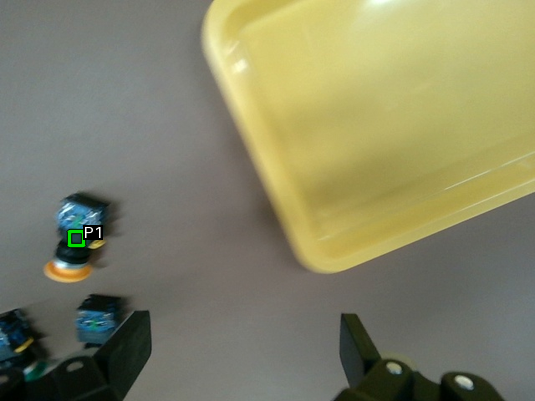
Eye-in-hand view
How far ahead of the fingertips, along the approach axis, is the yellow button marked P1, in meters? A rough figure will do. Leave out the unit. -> 0.14
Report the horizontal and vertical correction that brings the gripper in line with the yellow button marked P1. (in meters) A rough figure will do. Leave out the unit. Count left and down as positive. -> [0.17, -0.01]
